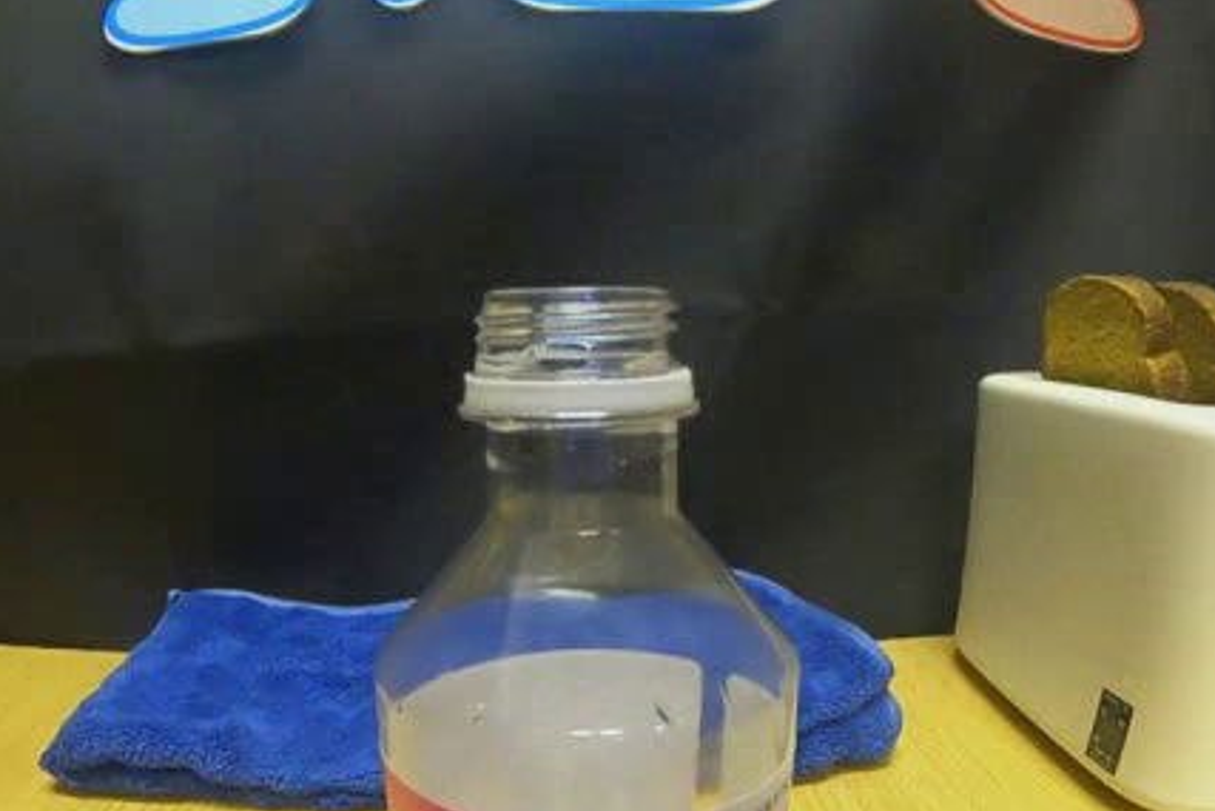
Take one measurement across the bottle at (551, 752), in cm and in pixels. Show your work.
Actual span ≈ 5.2 cm
Opposite edges: (382, 752), (792, 752)
Apparent span = 792 - 382 = 410 px
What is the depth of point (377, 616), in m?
0.43
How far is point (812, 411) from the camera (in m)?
0.46
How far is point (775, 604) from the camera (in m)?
0.42
